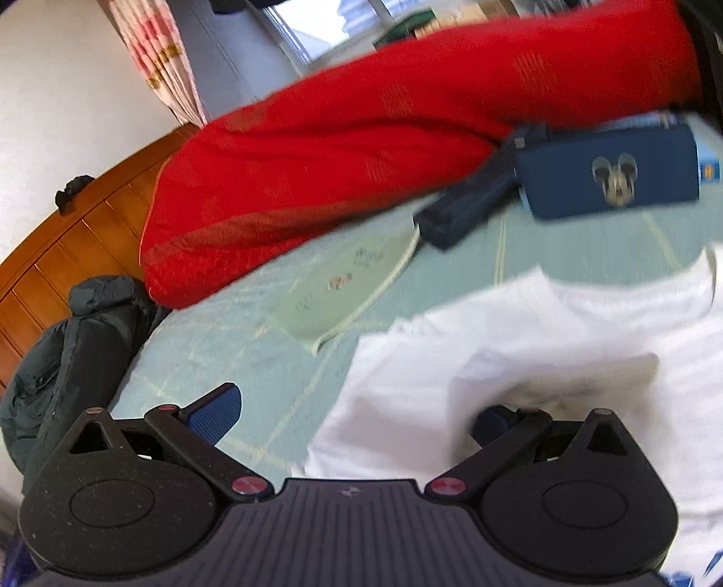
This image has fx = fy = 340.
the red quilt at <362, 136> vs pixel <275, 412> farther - the red quilt at <362, 136>
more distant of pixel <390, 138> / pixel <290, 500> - pixel <390, 138>
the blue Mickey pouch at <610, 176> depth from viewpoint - 22.2 centimeters
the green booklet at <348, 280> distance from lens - 41.8 centimeters
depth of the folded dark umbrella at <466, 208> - 32.7 centimeters
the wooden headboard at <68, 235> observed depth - 84.9 centimeters
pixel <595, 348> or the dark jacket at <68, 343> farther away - the dark jacket at <68, 343>
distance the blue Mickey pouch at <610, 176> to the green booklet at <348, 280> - 32.2 centimeters
